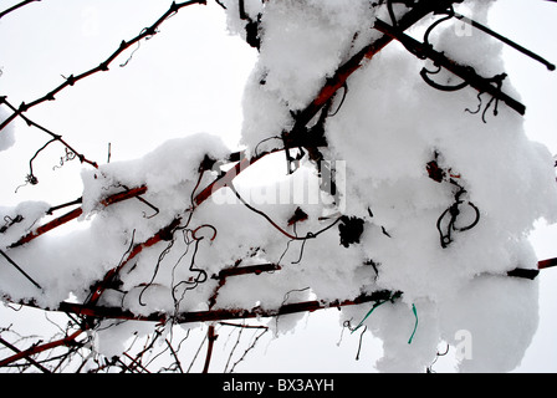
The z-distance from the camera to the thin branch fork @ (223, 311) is 0.351 m.
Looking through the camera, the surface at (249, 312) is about 0.351 m away.
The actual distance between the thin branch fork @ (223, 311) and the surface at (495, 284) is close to 0.243 m.
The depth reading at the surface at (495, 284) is 0.251 m.
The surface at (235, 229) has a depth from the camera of 0.319 m.
